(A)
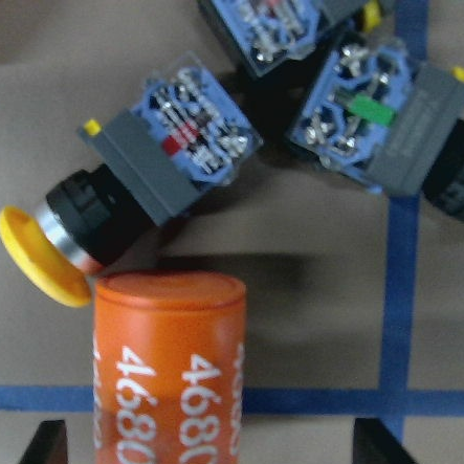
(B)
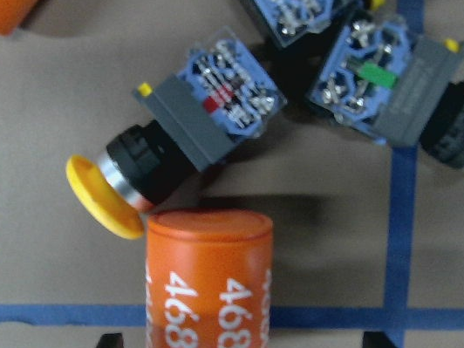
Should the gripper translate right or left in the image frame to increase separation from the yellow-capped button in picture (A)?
Right
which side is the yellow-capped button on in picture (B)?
Left
